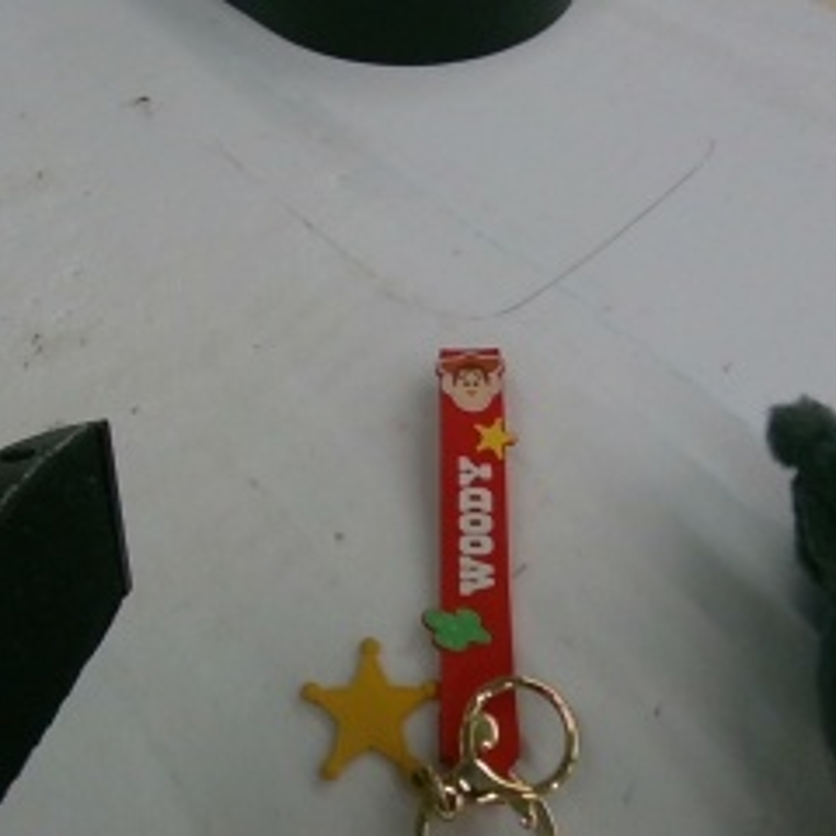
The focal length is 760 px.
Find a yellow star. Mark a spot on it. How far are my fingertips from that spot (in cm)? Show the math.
Where the fingertips would meet: pixel (459, 461), depth: about 11.2 cm
Yellow star: pixel (370, 715), depth: about 16.2 cm
Ahead = object depth - fingertip depth = 16.2 - 11.2 = 5.0 cm
Right of the fingertips: about -1.5 cm
Down from the fingertips: about 5.7 cm
Total distance = sqrt(ahead^2 + right^2 + down^2) = sqrt(5.0^2 + (-1.5)^2 + 5.7^2) = 7.7 cm
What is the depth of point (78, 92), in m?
0.287
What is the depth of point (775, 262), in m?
0.234
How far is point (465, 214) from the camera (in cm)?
24.7
